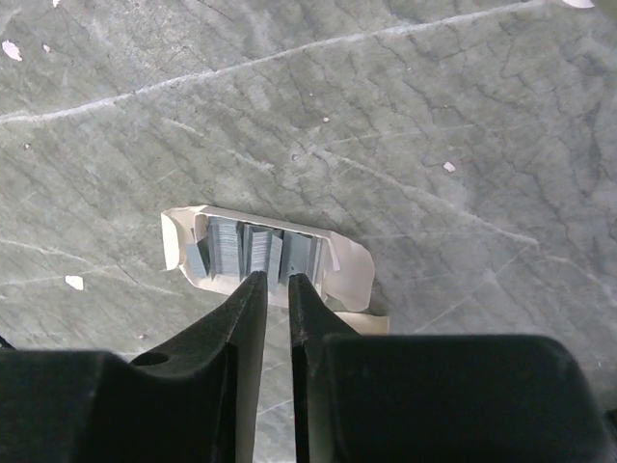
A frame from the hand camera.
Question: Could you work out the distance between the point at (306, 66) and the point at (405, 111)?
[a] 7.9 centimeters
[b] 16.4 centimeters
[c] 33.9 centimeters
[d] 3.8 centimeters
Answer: d

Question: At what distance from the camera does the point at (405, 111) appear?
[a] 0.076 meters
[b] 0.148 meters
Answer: b

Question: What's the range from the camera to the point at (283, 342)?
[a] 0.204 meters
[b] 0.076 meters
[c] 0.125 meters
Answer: a

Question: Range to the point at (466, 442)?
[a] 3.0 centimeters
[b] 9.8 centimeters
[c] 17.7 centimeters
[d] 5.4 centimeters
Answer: a

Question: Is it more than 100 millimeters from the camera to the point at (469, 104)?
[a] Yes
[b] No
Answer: a

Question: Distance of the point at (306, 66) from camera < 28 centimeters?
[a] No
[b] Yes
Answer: b

